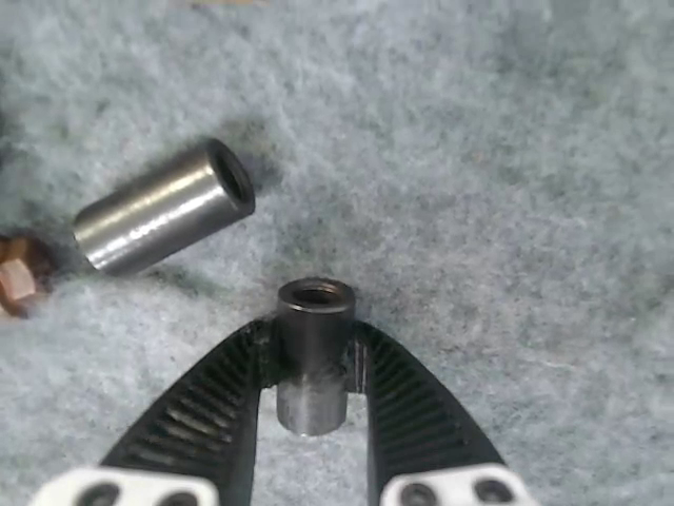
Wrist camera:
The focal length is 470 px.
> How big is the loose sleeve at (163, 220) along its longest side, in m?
0.038
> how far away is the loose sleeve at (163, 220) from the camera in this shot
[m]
0.096
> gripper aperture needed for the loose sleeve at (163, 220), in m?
0.017
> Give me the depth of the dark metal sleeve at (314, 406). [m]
0.110
